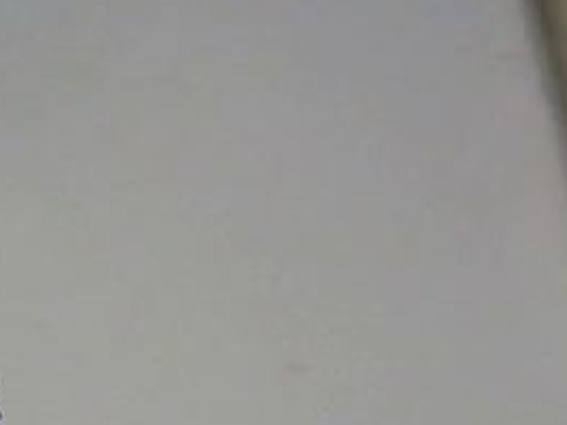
The depth of the spot at (356, 270) is 272 mm.
The spot at (352, 171) has a depth from the camera of 273 mm.
The direct distance between the spot at (386, 253) and the spot at (436, 337) works out to 30 mm.
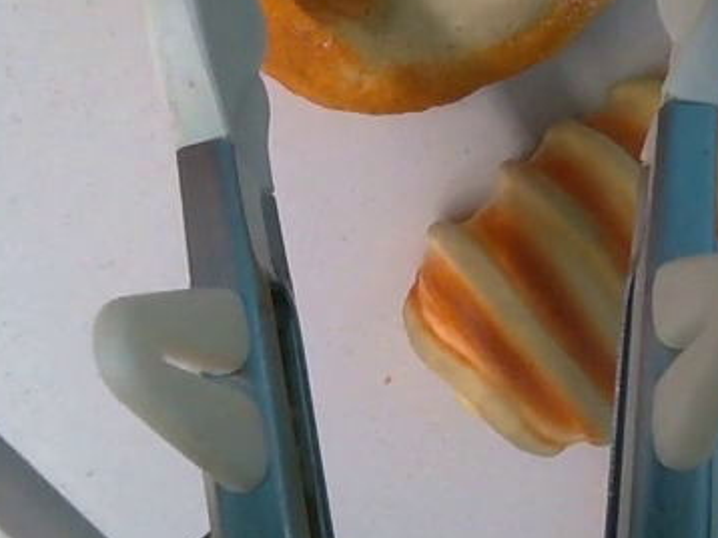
The depth of the spot at (355, 19) is 139 mm.
The spot at (159, 318) has a depth from the camera of 76 mm.
The direct distance between the spot at (219, 304) and the spot at (159, 318) works out to 7 mm.
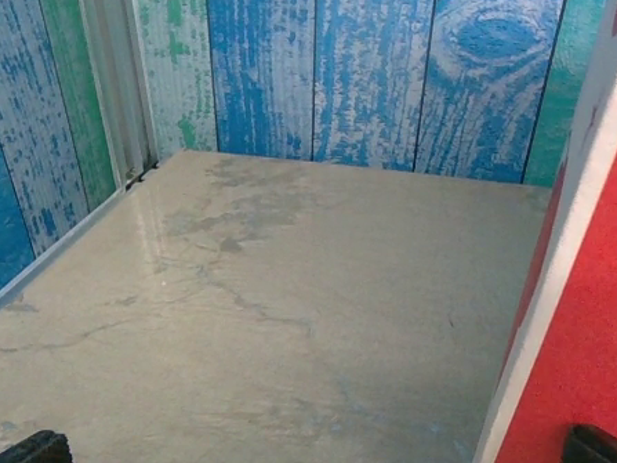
The depth of the spot at (15, 248) is 413 mm.
The spot at (134, 386) has a depth from the camera of 264 mm.
The direct distance between the spot at (195, 266) and the spot at (224, 89) works out to 216 mm.
